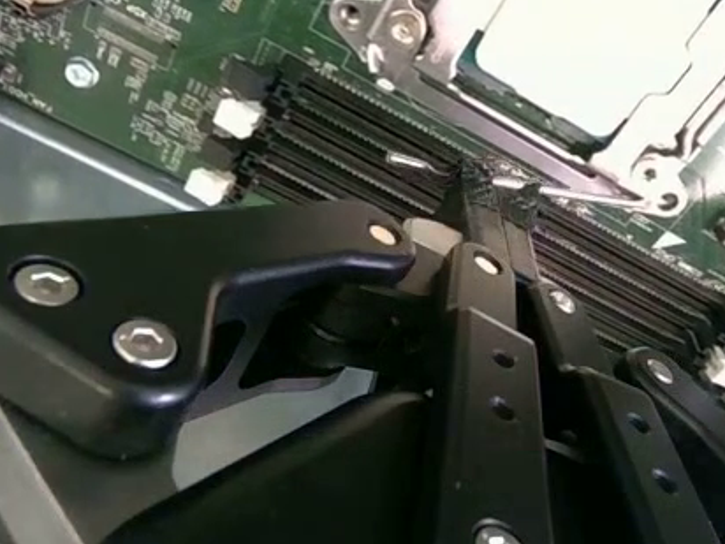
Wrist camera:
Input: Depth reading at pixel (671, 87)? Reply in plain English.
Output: The distance between the camera and pixel (671, 87) comes out to 15.4 cm.
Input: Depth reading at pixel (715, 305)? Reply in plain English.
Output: The distance between the camera and pixel (715, 305) comes out to 19.0 cm.
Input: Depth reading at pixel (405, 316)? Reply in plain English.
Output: The distance between the camera and pixel (405, 316) comes out to 11.1 cm.
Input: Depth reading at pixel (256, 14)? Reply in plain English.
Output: The distance between the camera and pixel (256, 14) comes out to 16.5 cm.
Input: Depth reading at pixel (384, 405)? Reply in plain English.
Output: The distance between the camera and pixel (384, 405) comes out to 8.5 cm.
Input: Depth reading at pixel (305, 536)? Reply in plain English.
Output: The distance between the camera and pixel (305, 536) comes out to 6.5 cm.
